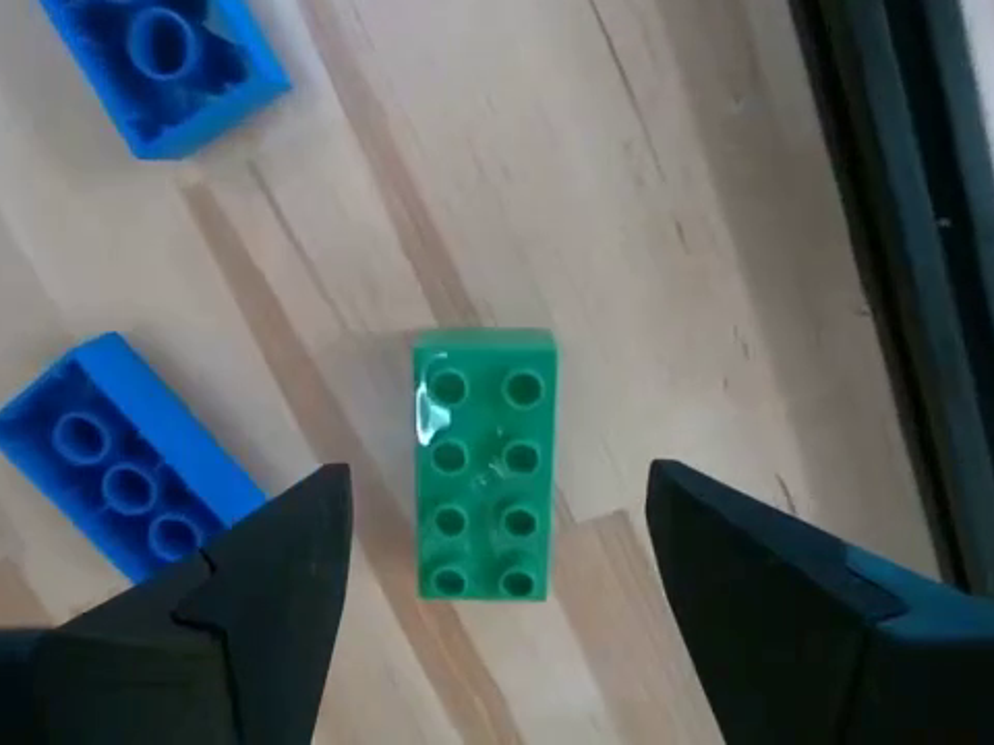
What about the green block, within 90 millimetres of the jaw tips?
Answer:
yes
